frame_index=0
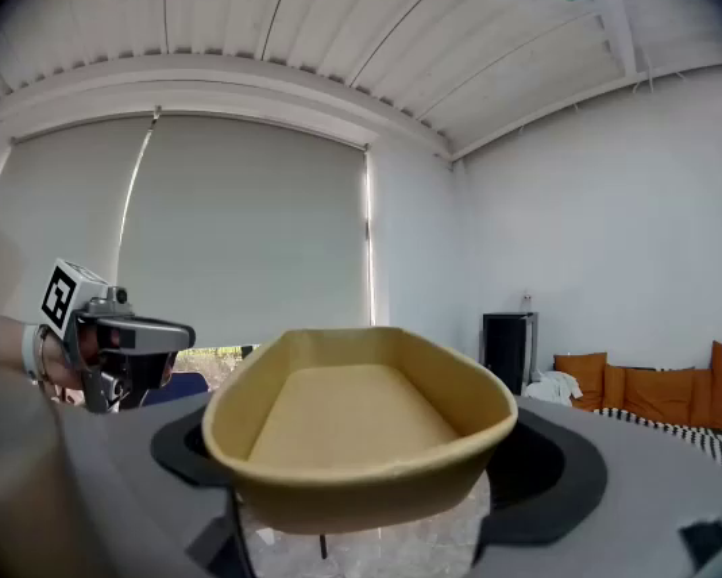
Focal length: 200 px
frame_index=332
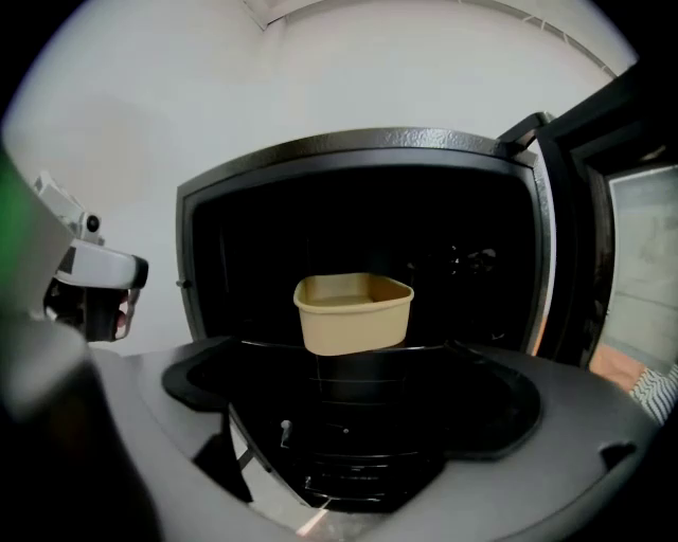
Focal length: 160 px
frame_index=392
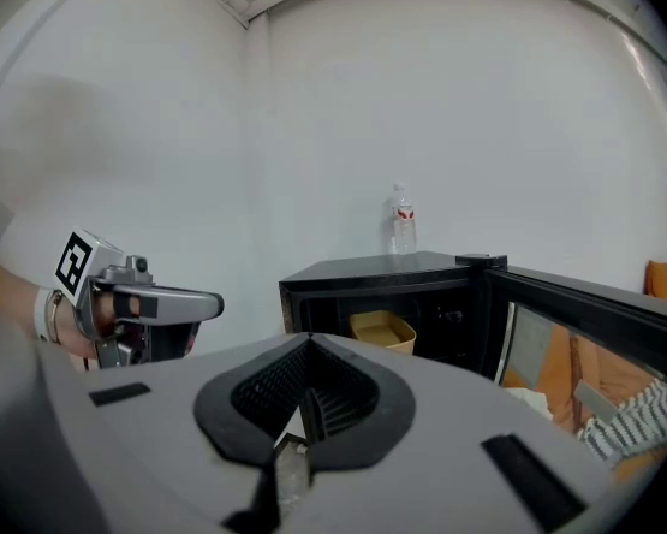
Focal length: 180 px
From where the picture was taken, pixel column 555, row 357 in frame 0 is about 1.11 m away.
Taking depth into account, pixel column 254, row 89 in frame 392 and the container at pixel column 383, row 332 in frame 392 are 1.19 m apart.
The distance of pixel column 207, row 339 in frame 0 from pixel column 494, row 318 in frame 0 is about 2.00 m.
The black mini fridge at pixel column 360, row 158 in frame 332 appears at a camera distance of 0.10 m.
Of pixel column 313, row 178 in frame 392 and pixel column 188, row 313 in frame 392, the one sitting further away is pixel column 313, row 178 in frame 392.
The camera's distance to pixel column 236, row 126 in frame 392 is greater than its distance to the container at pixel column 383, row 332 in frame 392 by 0.18 m.
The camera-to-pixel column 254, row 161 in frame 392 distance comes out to 0.68 m.
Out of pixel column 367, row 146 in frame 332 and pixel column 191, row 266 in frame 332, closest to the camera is pixel column 367, row 146 in frame 332.
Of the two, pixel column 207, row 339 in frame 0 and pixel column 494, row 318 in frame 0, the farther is pixel column 494, row 318 in frame 0.
